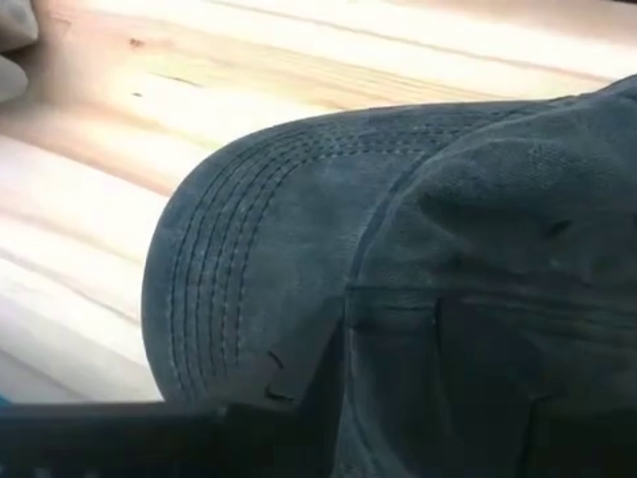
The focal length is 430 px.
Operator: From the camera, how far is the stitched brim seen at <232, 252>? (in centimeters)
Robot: 14.4 cm
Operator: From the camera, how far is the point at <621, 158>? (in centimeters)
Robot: 9.2 cm
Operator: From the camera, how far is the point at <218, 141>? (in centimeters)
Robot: 21.6 cm
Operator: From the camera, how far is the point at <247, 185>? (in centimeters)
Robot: 15.2 cm
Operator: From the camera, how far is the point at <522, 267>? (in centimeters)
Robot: 11.9 cm
